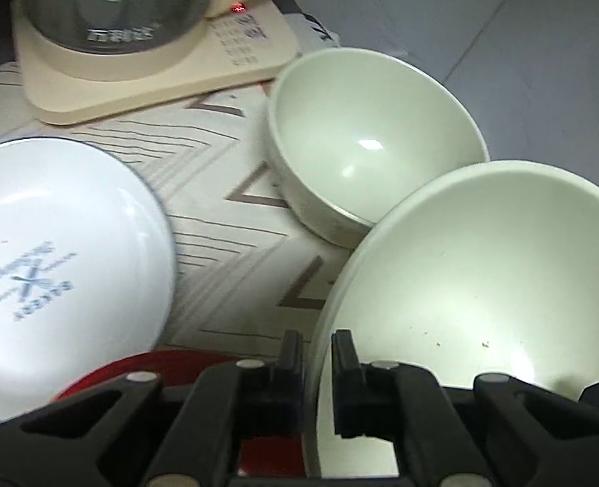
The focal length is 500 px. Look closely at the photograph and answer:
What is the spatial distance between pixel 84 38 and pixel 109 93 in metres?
0.045

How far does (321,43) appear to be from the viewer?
421 mm

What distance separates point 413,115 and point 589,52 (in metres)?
0.588

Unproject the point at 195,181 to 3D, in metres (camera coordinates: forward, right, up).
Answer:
(0.325, -0.069, 0.041)

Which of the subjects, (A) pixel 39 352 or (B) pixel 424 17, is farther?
(B) pixel 424 17

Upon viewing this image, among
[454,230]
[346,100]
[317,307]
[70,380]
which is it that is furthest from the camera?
[346,100]

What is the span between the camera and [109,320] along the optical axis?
0.270 metres

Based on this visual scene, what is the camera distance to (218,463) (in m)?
0.067

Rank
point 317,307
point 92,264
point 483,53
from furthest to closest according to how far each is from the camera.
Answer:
1. point 483,53
2. point 317,307
3. point 92,264

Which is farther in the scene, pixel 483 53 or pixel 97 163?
pixel 483 53

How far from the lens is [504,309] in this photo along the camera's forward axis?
187mm

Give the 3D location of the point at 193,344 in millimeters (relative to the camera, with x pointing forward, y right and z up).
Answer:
(278, -61, -58)

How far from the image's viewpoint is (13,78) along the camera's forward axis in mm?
317

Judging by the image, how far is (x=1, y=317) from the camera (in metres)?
0.248

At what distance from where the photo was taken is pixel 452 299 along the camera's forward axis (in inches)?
7.27

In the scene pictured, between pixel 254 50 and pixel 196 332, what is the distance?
218 mm

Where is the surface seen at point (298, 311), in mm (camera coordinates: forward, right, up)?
(304, -1, -41)

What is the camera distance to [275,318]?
29.8 cm

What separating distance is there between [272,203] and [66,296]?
14.9 centimetres

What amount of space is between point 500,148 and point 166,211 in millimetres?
831

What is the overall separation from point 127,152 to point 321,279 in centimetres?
15.4

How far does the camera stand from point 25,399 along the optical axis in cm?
22.9

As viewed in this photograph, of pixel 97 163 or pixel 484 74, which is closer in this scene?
pixel 97 163
